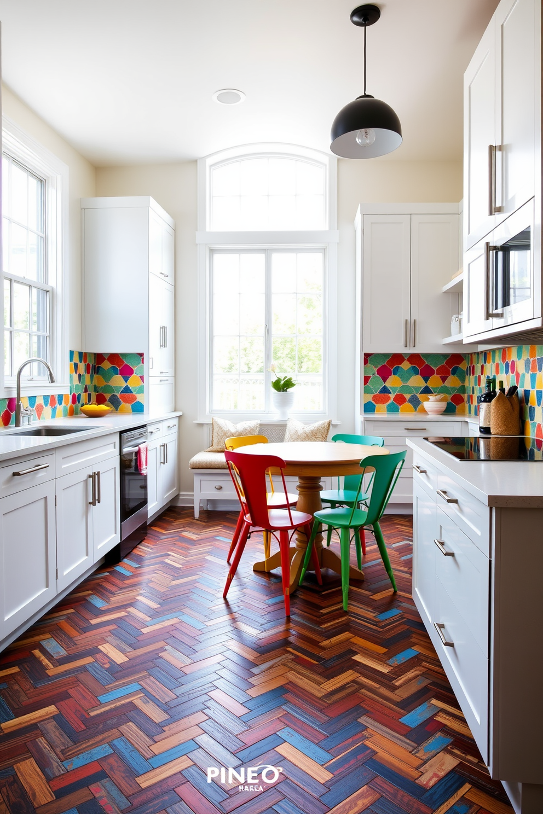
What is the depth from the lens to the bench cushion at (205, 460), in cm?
437.9
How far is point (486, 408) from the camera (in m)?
3.262
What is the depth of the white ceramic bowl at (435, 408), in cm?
459.4
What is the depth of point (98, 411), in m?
4.156
